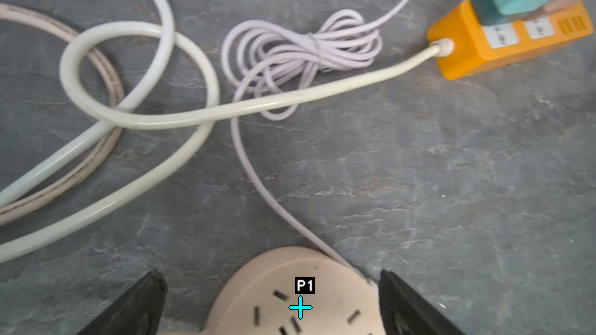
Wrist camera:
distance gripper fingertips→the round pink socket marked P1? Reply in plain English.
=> Measured at the fingertips, my distance to the round pink socket marked P1 is 3.2 cm.
